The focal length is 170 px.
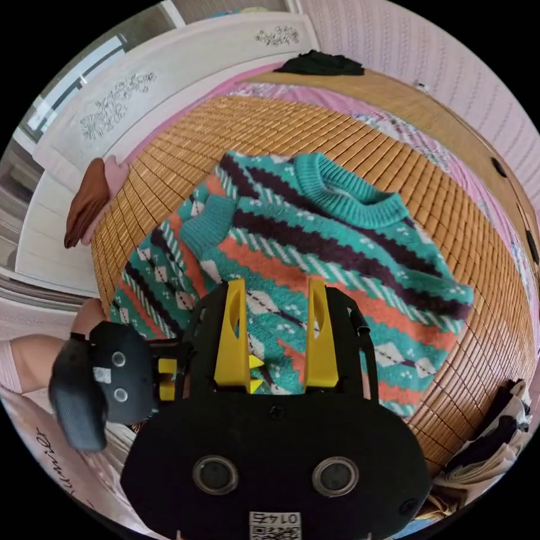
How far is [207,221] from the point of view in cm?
25.8

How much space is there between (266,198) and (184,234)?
0.480 feet

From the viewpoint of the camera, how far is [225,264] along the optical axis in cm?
22.9

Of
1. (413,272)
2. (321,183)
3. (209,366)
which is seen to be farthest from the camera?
(321,183)

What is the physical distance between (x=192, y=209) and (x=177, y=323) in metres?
0.20

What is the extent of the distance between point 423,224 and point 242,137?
0.46m

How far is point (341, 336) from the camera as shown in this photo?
2.85 inches

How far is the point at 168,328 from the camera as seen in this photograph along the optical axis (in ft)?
0.79

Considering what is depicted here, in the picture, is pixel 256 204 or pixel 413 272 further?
pixel 256 204

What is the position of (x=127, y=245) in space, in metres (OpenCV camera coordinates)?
(-0.366, -0.067, 0.341)

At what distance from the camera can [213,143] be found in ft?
1.25

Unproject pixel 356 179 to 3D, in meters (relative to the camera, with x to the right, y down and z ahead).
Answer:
(0.145, -0.156, 0.240)

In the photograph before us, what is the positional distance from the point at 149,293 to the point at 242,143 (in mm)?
399

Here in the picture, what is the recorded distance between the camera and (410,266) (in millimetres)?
186

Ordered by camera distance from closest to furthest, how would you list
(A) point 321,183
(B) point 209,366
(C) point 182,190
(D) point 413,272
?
(B) point 209,366
(D) point 413,272
(A) point 321,183
(C) point 182,190

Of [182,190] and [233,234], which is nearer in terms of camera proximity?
[233,234]

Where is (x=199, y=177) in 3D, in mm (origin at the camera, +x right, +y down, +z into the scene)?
(-168, -220, 346)

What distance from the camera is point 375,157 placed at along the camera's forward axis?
0.28 metres

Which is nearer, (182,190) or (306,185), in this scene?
(306,185)

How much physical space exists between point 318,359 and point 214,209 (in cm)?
26.7

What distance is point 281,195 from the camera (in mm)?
247

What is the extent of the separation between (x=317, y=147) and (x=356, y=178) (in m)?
0.14

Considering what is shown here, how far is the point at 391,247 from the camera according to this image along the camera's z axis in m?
0.20
